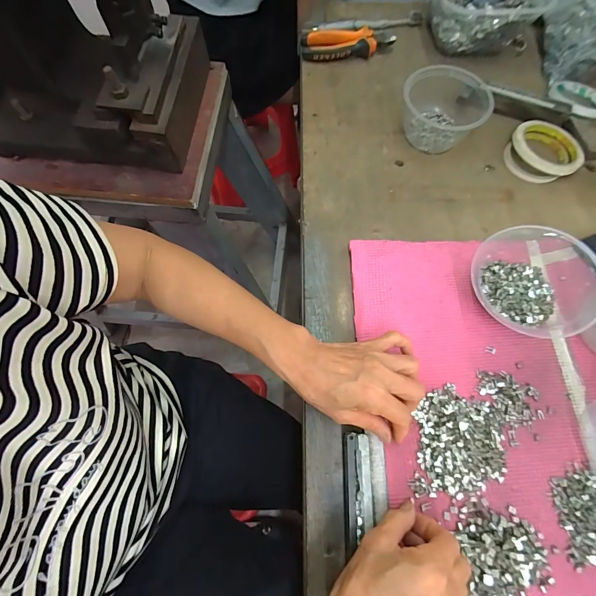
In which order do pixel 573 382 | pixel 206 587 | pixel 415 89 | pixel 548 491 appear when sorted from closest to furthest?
pixel 548 491
pixel 573 382
pixel 206 587
pixel 415 89

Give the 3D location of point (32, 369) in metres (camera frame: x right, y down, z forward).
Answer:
(-0.177, 0.048, 0.219)

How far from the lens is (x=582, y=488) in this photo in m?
0.314

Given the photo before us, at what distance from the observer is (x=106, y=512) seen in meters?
0.278

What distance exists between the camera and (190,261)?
1.176ft

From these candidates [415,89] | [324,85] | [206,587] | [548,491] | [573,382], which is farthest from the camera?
[324,85]

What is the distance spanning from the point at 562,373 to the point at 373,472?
0.769 ft

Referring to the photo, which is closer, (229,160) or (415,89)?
(415,89)

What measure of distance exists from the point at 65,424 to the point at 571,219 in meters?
0.603

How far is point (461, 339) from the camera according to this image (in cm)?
37.2

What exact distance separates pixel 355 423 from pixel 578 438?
23.4 cm

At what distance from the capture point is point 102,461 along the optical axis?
0.864 feet

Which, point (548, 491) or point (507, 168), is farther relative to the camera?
point (507, 168)

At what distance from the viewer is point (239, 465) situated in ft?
1.729

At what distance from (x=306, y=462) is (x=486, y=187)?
1.401 ft

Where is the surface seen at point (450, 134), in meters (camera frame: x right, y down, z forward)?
(0.222, -0.239, 0.478)

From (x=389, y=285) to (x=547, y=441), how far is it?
22.5 cm

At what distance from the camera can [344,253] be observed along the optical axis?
1.370ft

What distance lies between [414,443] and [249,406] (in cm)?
31.6

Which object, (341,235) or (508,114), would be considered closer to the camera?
(341,235)

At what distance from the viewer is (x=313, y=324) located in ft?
1.265

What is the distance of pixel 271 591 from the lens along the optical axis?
0.393 meters

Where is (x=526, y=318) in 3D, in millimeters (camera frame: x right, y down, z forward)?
(246, 22, 353)
